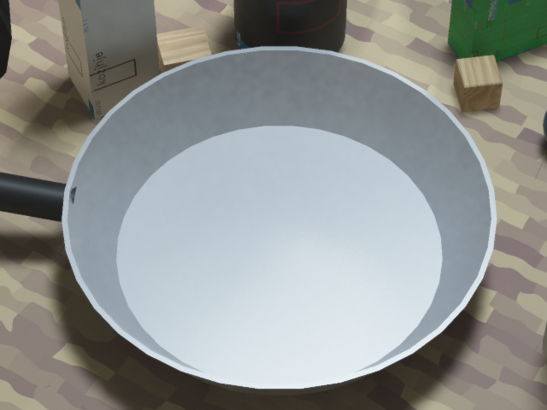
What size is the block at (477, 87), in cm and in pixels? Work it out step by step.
True size ≈ 3.2 cm
Edge pixels: (474, 58), (480, 109)
Apparent size = sqrt((480 - 474)^2 + (109 - 58)^2) = 51 px
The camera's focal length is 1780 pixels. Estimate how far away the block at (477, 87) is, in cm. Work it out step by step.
Distance = focal length * true size / apparent size = 1780 * 3.2 / 51 = 111.7 cm
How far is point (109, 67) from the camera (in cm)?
105.6
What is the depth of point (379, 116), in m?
1.057
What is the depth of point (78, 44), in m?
1.049
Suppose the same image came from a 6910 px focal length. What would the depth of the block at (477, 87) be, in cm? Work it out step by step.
Distance = focal length * true size / apparent size = 6910 * 3.2 / 51 = 433.6 cm
